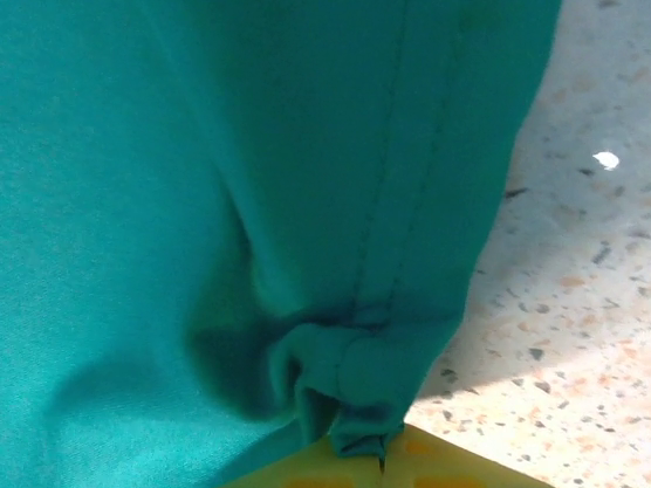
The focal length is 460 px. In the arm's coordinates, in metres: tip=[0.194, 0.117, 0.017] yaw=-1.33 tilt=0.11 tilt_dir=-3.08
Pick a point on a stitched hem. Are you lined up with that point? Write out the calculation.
Stitched hem: at (392, 169)
Going straight down, the gripper lands at: (383, 410)
Error right in the image ≈ 0.002 m
Error up in the image ≈ 0.056 m
Image right, in the arm's axes = (cos(yaw), sin(yaw)) = (cos(-1.33), sin(-1.33)) = (0.238, -0.971)
Image up, in the arm's axes = (-sin(yaw), cos(yaw)) = (0.971, 0.238)
Move = error right · image right + error up · image up = 0.002 · (0.238, -0.971) + 0.056 · (0.971, 0.238) = (0.055, 0.011) m
Target = tip + move = (0.194, 0.117) + (0.055, 0.011) = (0.249, 0.128) m
Distance to move = √(0.055² + 0.011²) = 0.056 m
Lined up (within 0.02 m)? 0.056 ≥ 0.02, so no
